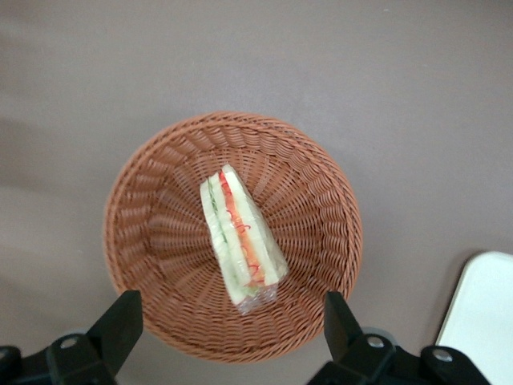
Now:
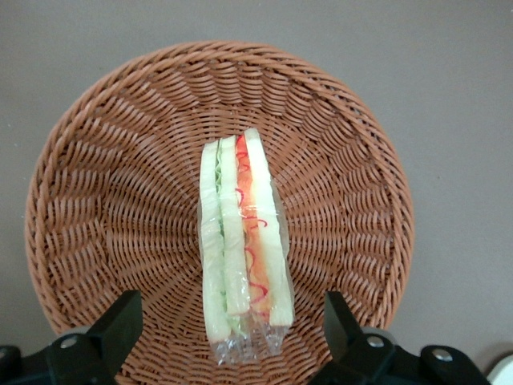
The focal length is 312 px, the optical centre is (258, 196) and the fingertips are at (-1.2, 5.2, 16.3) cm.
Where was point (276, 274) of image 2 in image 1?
[261, 255]
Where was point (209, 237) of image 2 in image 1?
[218, 245]
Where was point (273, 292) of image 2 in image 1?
[262, 266]
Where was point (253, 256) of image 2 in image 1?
[246, 249]
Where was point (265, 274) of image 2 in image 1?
[255, 257]
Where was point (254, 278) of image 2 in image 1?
[250, 262]
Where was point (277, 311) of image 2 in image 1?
[267, 277]
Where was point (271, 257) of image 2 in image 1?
[256, 246]
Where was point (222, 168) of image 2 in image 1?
[215, 199]
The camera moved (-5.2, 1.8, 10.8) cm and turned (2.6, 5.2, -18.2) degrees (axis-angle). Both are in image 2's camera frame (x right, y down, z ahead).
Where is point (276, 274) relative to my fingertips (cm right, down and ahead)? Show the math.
Match in image 1: (261, 255)
Lens distortion: small
Corrected for the turn = (261, 255) rotated by (-2.6, -5.2, 18.2) degrees = (212, 263)
Shift in x = 212 − 276 = -64 px
Pixels from centre = 212 − 258 = -46 px
Depth = (focal length × move right − pixels from centre × move ahead) ÷ shift = (312 × (-5.2) − (-46) × 10.8) ÷ (-64) = (-1622.4 − (-496.8)) ÷ (-64) = -1125.6 ÷ (-64) = 17.6 cm
Right of the camera = (x − centre x) × depth ÷ focal length = (276 − 258) × 17.6 ÷ 312 = 1.0 cm
Down from the camera = (y − centre y) × depth ÷ focal length = (274 − 196) × 17.6 ÷ 312 = 4.4 cm
Offset = (right, down, depth) − fingertips = (1.0, 4.4, 17.6) − (-1.2, 5.2, 16.3) = (2.2, -0.8, 1.3) cm
Between the fingers? maybe
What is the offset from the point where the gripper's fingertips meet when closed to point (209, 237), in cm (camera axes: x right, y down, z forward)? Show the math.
Match in image 1: (218, 245)
Lens distortion: small
Corrected for the turn = (218, 245) rotated by (-2.6, -5.2, 18.2) degrees = (173, 240)
Shift in x = 173 − 209 = -36 px
Pixels from centre = 173 − 258 = -85 px
Depth = (focal length × move right − pixels from centre × move ahead) ÷ shift = (312 × (-5.2) − (-85) × 10.8) ÷ (-36) = (-1622.4 − (-918)) ÷ (-36) = -704.4 ÷ (-36) = 19.6 cm
Right of the camera = (x − centre x) × depth ÷ focal length = (209 − 258) × 19.6 ÷ 312 = -3.1 cm
Down from the camera = (y − centre y) × depth ÷ focal length = (237 − 196) × 19.6 ÷ 312 = 2.6 cm
Offset = (right, down, depth) − fingertips = (-3.1, 2.6, 19.6) − (-1.2, 5.2, 16.3) = (-1.9, -2.6, 3.3) cm
Between the fingers? no
